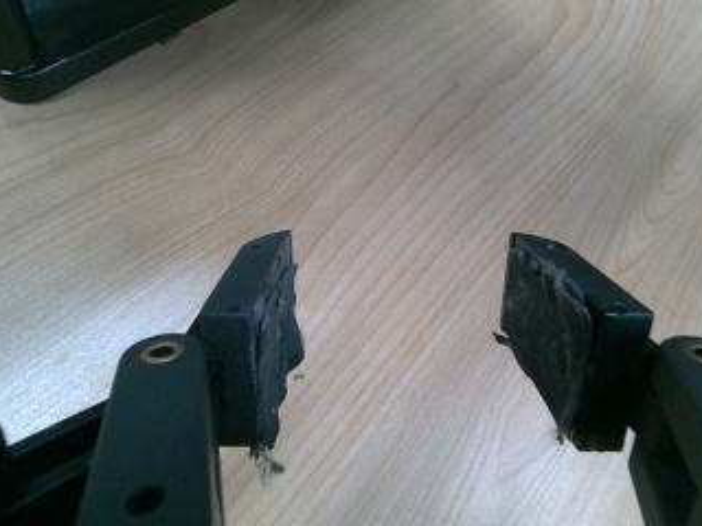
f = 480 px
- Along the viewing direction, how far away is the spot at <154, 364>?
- The camera is 6.8 cm from the spot at <154, 364>.
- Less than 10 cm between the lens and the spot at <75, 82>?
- no
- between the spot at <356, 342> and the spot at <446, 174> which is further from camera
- the spot at <446, 174>
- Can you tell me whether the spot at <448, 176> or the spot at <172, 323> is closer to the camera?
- Pretty sure it's the spot at <172, 323>.
